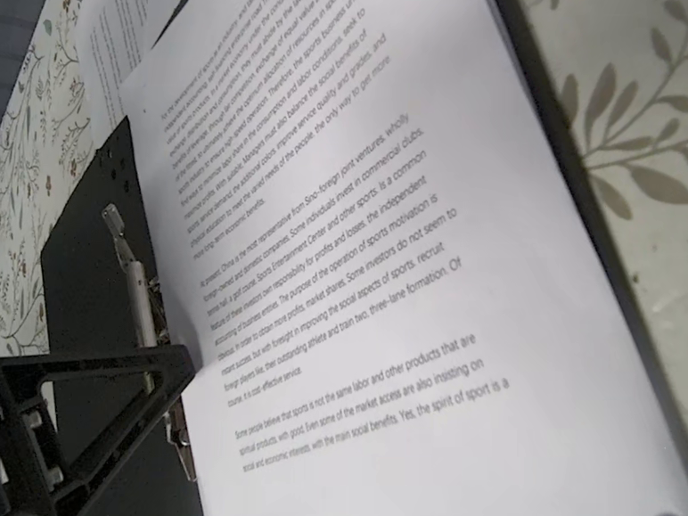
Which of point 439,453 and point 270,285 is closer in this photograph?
point 439,453

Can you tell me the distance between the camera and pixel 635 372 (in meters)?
0.134

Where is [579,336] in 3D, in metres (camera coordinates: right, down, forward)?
(0.055, 0.017, 0.143)

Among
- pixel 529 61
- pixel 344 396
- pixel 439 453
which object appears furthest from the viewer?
pixel 344 396

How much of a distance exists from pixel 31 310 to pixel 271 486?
41.5 cm

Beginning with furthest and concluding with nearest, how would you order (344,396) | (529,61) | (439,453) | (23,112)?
1. (23,112)
2. (344,396)
3. (439,453)
4. (529,61)

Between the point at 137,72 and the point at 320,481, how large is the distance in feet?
0.765

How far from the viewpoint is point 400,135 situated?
0.603ft

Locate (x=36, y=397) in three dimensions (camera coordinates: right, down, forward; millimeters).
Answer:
(-114, 47, 227)

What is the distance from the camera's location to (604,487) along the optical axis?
0.461 feet

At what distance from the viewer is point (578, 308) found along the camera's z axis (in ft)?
0.468

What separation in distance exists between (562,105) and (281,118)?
119mm

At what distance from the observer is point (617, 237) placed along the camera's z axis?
0.443 ft

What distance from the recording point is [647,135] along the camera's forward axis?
128 millimetres

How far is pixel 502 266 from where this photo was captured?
0.520 feet

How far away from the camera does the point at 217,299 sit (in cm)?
27.6

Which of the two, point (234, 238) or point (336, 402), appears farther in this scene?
point (234, 238)

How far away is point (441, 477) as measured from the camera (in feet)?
0.585

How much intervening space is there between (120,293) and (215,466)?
0.454 feet

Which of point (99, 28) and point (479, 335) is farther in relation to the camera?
point (99, 28)

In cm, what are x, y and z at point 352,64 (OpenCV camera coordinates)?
(0.3, -6.2, 19.9)

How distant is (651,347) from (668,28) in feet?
0.209

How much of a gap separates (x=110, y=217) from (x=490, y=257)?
28.5cm
